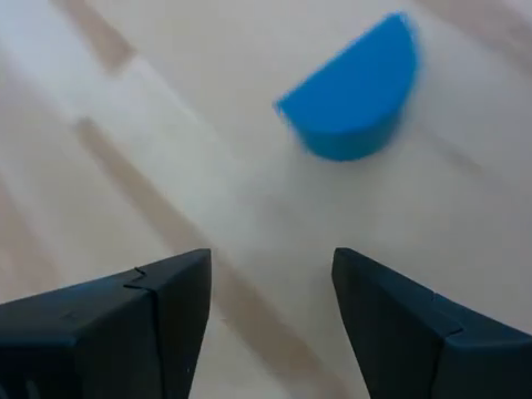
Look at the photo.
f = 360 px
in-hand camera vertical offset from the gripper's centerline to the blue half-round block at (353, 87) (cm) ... 5.2 up
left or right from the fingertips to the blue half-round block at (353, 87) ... right
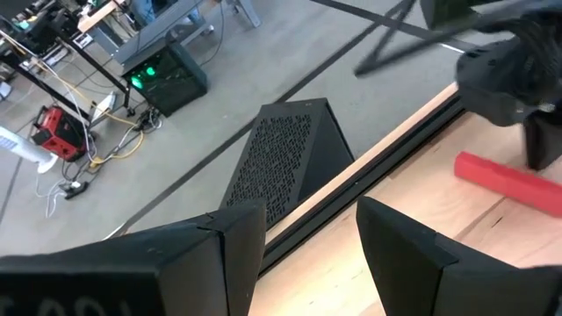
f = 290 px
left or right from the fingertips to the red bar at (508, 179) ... right
